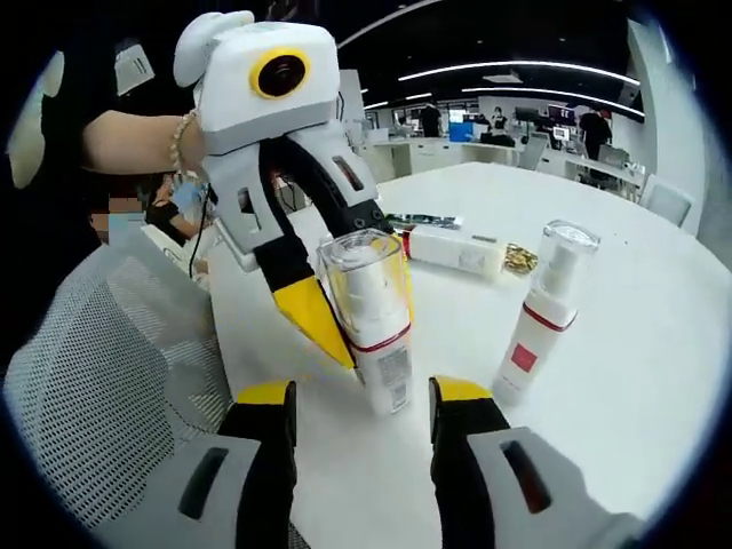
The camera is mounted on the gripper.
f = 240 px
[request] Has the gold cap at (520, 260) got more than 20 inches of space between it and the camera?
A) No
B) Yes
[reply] A
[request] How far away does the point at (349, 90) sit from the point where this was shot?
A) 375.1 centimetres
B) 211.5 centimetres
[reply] A
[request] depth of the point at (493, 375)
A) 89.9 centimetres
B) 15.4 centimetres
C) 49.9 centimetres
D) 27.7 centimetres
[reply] B
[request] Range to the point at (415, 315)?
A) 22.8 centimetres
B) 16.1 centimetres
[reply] A
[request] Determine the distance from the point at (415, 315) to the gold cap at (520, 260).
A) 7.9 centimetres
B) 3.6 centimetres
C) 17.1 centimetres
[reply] C
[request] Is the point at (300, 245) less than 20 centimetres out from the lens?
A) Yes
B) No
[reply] A
